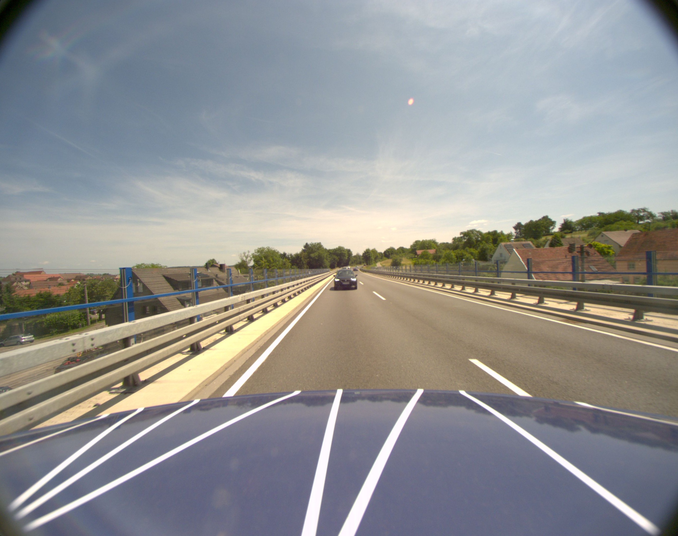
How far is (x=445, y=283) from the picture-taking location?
15.3 m

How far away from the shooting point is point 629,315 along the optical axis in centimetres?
547

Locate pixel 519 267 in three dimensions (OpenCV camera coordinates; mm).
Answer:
(31854, -586, 42239)

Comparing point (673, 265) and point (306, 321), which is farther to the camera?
point (673, 265)

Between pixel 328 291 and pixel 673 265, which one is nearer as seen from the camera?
pixel 328 291

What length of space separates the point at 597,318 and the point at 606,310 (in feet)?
2.11

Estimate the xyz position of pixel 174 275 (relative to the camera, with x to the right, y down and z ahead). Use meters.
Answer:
(-23.79, 0.77, 34.19)

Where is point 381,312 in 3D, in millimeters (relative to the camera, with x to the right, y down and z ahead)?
(1586, 1587, 9096)

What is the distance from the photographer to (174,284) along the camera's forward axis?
3312 cm

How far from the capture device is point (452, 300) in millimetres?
11556

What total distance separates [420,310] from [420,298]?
148 inches

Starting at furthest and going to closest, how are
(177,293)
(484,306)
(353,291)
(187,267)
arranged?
(187,267)
(177,293)
(353,291)
(484,306)

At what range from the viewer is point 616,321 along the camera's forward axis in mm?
6041

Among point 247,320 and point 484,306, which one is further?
point 484,306

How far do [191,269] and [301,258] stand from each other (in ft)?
133

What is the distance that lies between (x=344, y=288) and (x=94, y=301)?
6219cm

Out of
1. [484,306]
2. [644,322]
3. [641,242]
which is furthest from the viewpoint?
[641,242]

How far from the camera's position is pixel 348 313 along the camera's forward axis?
8904mm

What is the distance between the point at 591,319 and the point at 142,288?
40.3 m

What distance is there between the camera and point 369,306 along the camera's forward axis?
10.5 m

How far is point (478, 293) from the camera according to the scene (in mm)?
12163

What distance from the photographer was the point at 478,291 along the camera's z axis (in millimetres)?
12233

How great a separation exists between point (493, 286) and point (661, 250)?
58914mm
